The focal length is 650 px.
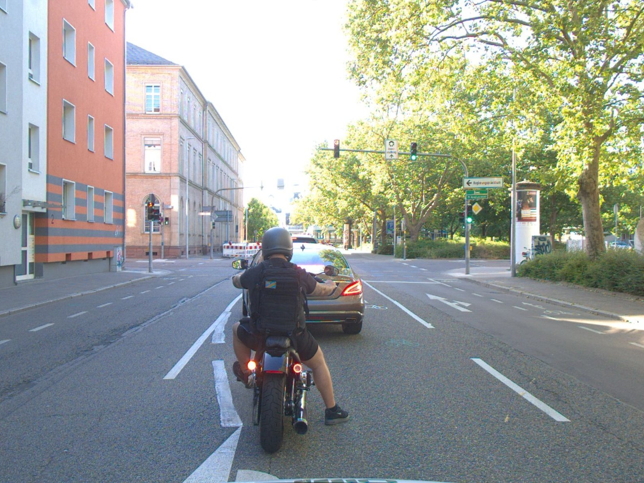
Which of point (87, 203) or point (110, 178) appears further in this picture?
point (110, 178)

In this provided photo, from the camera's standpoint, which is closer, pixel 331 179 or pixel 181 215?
pixel 181 215

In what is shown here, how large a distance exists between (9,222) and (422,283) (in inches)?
552

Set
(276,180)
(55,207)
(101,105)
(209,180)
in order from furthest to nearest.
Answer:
(209,180) → (276,180) → (101,105) → (55,207)

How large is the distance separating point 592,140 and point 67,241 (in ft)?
60.1

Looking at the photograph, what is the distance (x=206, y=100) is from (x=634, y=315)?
5018 cm

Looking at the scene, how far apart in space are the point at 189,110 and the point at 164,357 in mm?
47142

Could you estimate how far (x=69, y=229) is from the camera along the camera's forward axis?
2364cm

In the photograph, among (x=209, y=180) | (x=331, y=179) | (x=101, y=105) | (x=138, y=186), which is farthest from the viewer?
(x=331, y=179)

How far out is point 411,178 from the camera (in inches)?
2062

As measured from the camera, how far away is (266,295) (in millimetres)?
4839

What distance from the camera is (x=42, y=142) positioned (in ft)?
69.9

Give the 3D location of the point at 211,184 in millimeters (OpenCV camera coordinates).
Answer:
(-10919, -5297, 63771)

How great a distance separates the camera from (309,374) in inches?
183

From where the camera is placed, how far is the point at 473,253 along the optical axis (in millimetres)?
52256

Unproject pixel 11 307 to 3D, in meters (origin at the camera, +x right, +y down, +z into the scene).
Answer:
(-6.97, 1.40, 14.49)

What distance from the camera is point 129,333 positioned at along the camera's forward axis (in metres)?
11.0

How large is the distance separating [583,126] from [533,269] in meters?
6.33

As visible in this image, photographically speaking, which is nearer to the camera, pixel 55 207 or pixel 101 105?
pixel 55 207

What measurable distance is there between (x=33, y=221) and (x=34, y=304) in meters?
7.28

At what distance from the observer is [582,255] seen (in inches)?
836

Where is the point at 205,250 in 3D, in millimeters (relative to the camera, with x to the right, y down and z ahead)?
(-10816, 852, 60317)

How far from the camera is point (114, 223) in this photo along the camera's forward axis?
29454 mm
